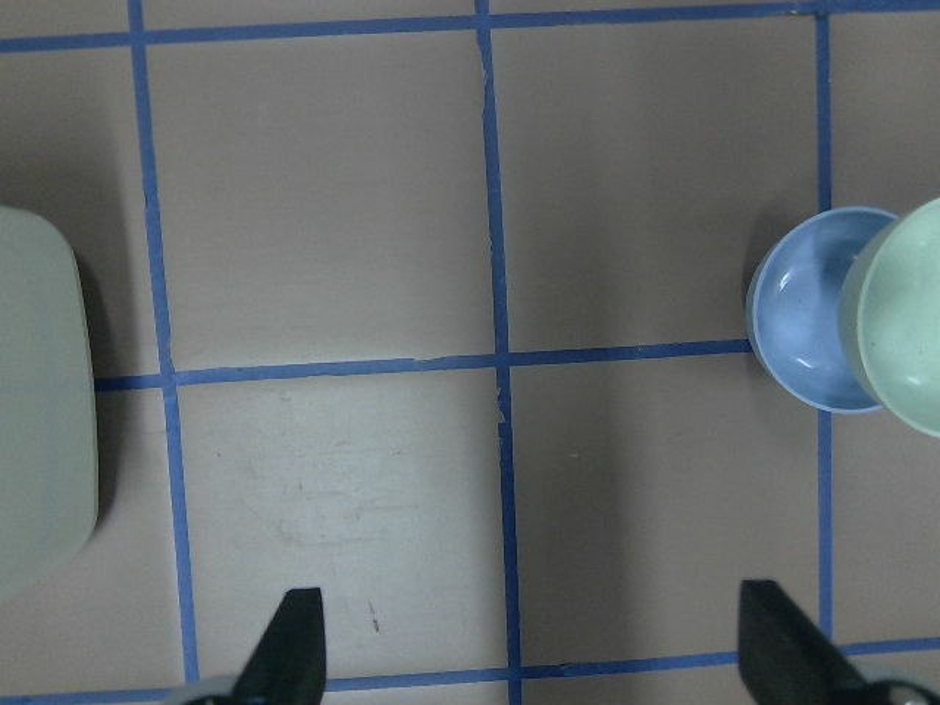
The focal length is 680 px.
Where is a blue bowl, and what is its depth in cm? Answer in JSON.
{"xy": [798, 282], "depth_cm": 49.2}
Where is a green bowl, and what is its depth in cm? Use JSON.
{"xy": [889, 309], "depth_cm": 46.9}
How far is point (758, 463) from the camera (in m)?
0.511
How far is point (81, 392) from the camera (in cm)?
45.7
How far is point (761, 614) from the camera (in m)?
0.133
